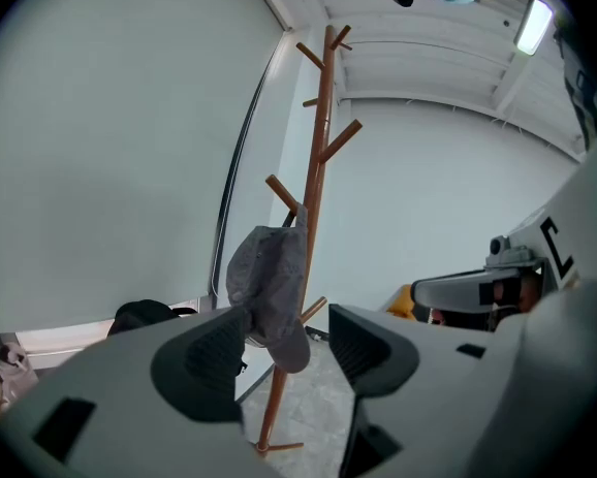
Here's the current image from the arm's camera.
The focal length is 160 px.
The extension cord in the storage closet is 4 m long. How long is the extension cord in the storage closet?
4 m long.

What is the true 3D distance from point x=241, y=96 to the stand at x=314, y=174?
Somewhere around 710mm.

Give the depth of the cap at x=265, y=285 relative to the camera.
That's 220mm.

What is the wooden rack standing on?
It is standing on the grey floor.

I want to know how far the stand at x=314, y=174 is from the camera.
About 265mm.

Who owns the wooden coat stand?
I can't tell from the photo who owns it.

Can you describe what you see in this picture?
A grey cap is between the gripper's dark-tipped fingers in front of a brown wooden coat stand, in a white-walled room with a large pale panel on the left.

